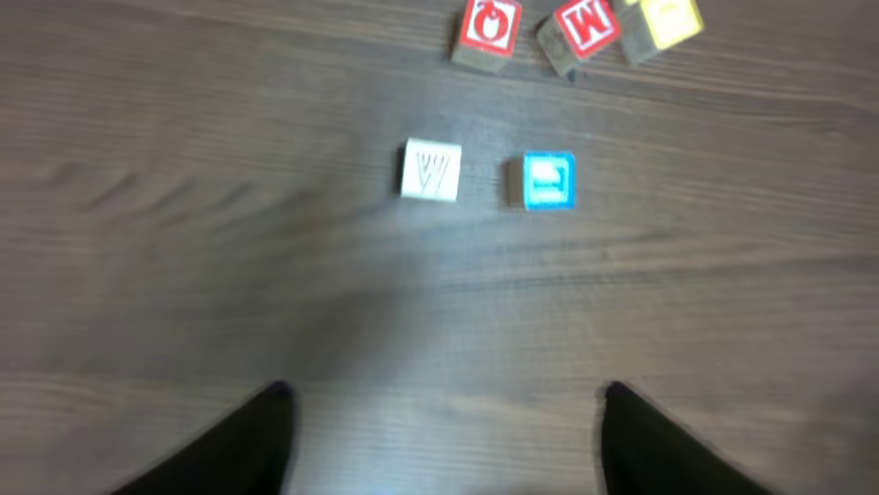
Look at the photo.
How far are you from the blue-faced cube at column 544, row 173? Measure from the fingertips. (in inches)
7.1in.

